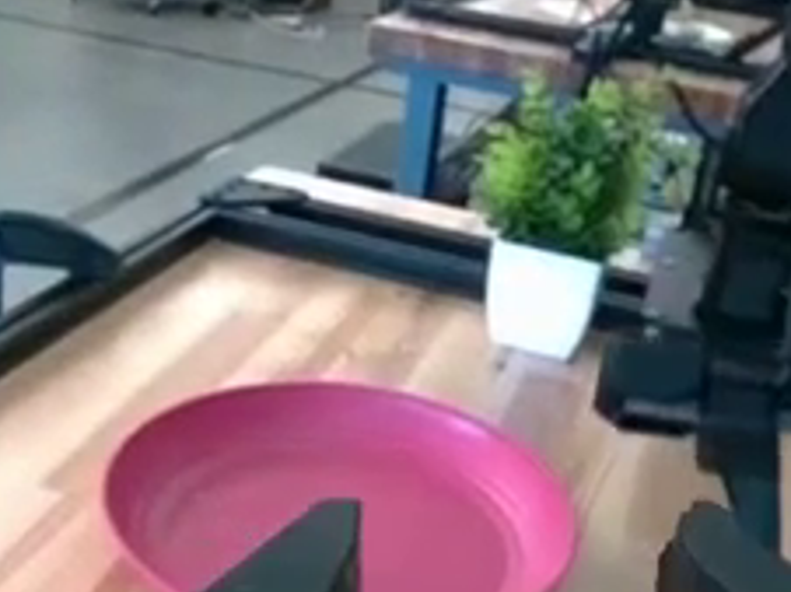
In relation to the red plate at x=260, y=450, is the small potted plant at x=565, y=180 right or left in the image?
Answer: right
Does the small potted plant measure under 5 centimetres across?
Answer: no
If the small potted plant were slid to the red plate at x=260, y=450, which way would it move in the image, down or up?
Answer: down
